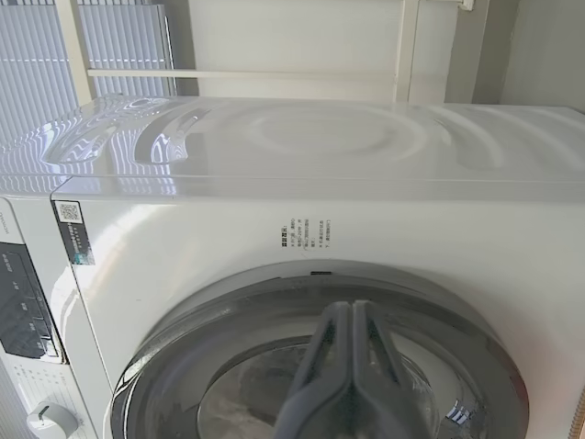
[request] Report the depth value at the spot at <533, 64>. I need it in centimetres.
[reply] 78.0 cm, roughly.
[request] distance camera the spot at <427, 106>
I need it in centimetres.
[reply] Looks like 64.6 cm.
[request] For this image, determine the depth of the spot at <150, 146>. I need it in centimetres.
[reply] I'd say 51.3 cm.
[request] How much farther from the viewer is the spot at <62, 6> than the spot at <338, 166> in centimetres?
[reply] The spot at <62, 6> is 50.1 cm farther back.
[request] Compute the depth of the spot at <267, 183> in camera coordinates. I need it in centimetres.
[reply] Close to 41.3 cm.
[request] From this vantage point, how far off is the spot at <471, 373> in centimetres?
[reply] About 41.3 cm from the camera.
